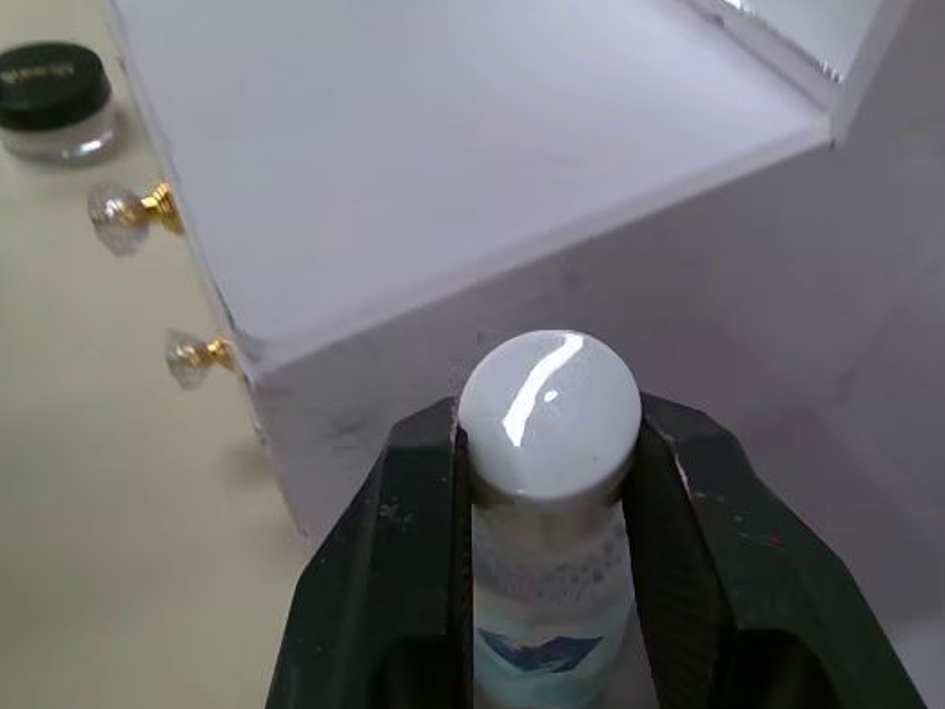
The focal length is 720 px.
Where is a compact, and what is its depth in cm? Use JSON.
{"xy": [44, 91], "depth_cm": 29.3}
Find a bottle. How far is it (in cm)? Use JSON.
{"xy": [552, 405], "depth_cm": 8.6}
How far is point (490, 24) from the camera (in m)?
0.160
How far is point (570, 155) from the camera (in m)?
0.129
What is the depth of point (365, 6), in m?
0.163
